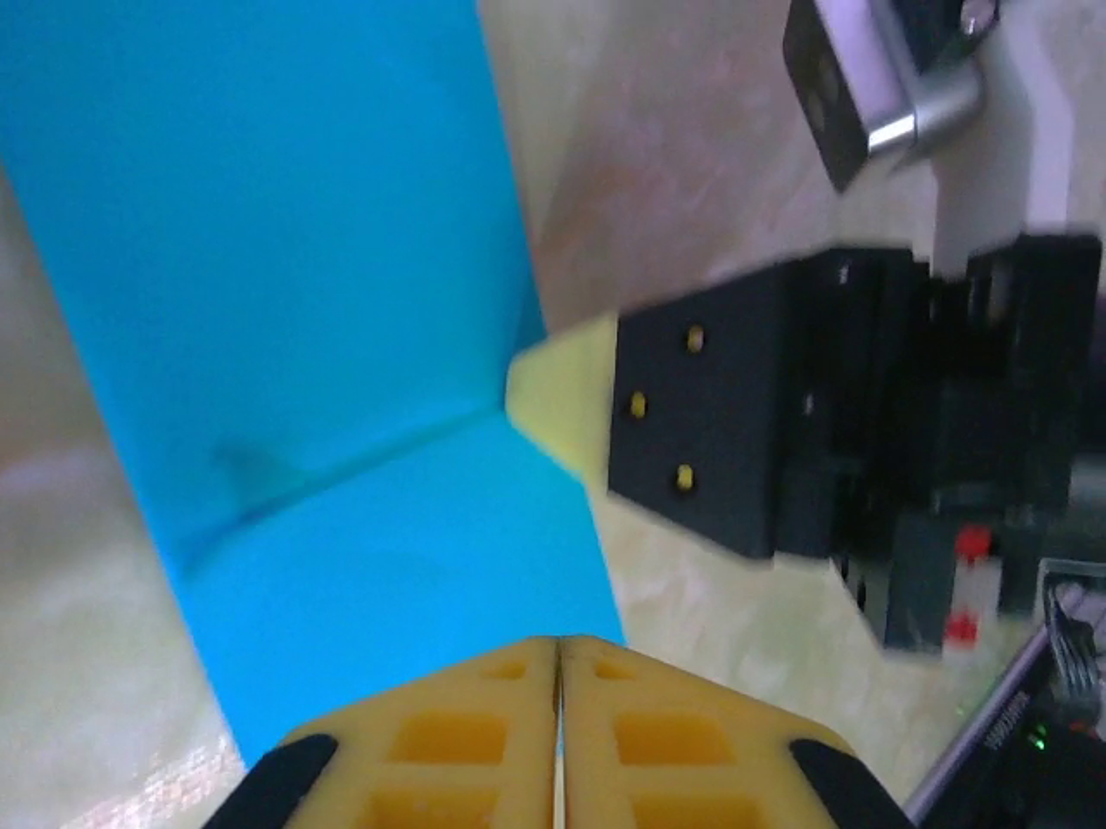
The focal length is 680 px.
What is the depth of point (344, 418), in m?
0.146
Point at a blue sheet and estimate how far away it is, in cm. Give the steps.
Pixel: (266, 189)
Opposite edges: (93, 387), (531, 286)
Apparent size = sqrt((531 - 93)^2 + (387 - 286)^2) = 449 px
Physical size ≈ 9.6 cm
Depth = focal length * physical size / apparent size = 680 * 9.6 / 449 = 14.5 cm
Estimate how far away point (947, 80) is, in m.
0.123
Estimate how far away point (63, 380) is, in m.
0.117
